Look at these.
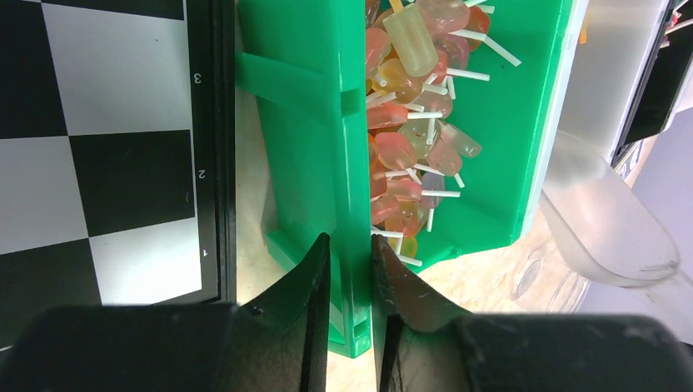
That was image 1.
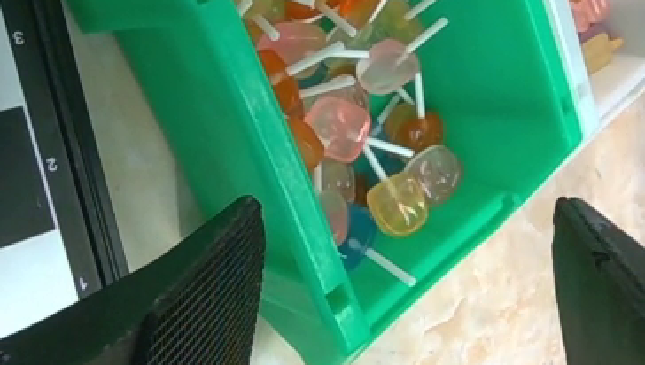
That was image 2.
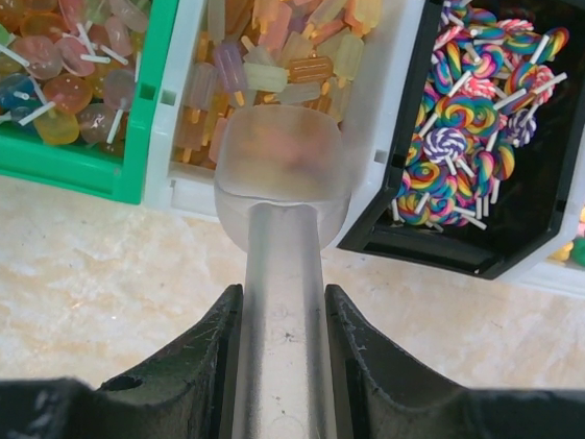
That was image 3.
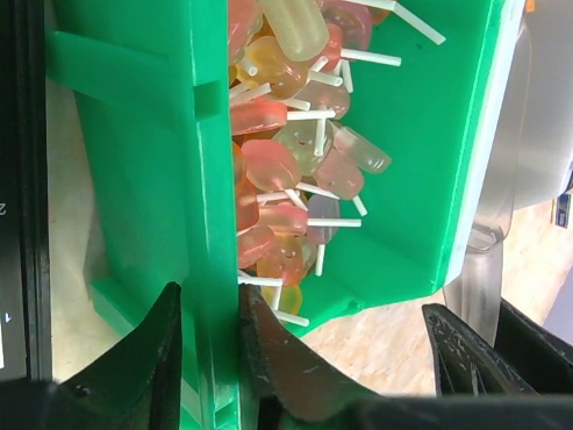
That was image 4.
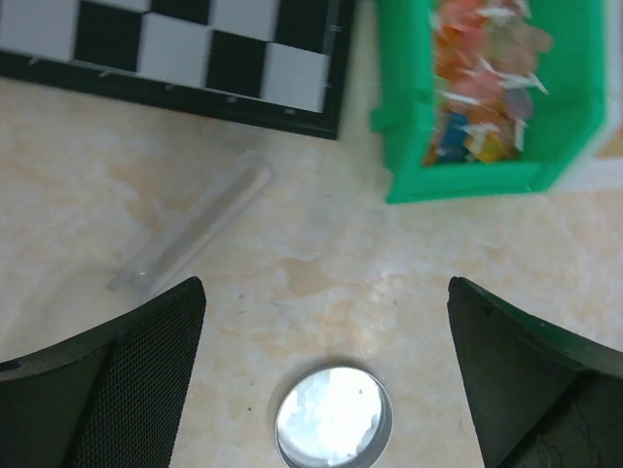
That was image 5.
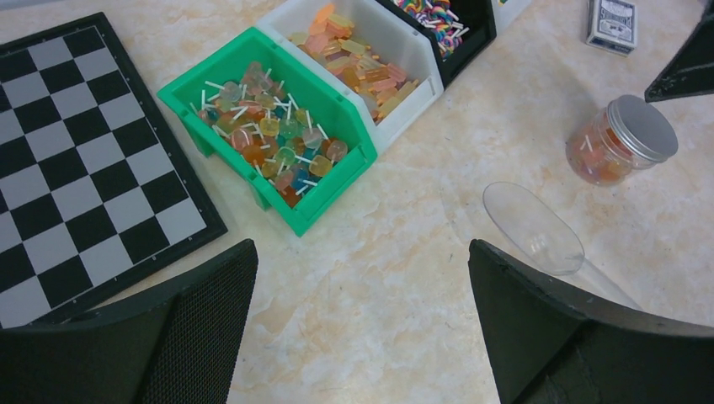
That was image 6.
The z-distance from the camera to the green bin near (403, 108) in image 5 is 0.236 m.
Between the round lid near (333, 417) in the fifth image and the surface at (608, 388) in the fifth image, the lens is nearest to the surface at (608, 388) in the fifth image.
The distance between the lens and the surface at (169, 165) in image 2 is 0.262 m.
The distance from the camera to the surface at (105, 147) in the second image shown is 0.249 m.
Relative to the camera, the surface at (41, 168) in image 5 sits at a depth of 0.256 m.
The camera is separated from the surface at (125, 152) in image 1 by 0.120 m.
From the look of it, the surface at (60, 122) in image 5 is 0.257 m from the camera.
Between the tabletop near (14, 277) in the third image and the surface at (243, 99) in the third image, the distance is 0.179 m.
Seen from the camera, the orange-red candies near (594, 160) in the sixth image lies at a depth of 0.415 m.
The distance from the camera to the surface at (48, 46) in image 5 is 0.234 m.
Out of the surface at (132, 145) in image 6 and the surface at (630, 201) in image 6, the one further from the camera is the surface at (630, 201) in image 6.
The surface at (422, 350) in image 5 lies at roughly 0.313 m from the camera.
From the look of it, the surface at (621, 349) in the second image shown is 0.101 m from the camera.
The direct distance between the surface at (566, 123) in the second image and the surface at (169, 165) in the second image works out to 0.137 m.
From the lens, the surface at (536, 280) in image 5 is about 0.329 m away.
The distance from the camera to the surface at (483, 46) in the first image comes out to 0.169 m.
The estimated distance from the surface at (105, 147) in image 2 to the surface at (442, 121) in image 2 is 0.129 m.
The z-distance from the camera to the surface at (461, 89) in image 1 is 0.186 m.
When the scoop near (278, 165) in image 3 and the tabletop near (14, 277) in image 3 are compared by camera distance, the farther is the tabletop.
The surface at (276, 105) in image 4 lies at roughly 0.164 m from the camera.
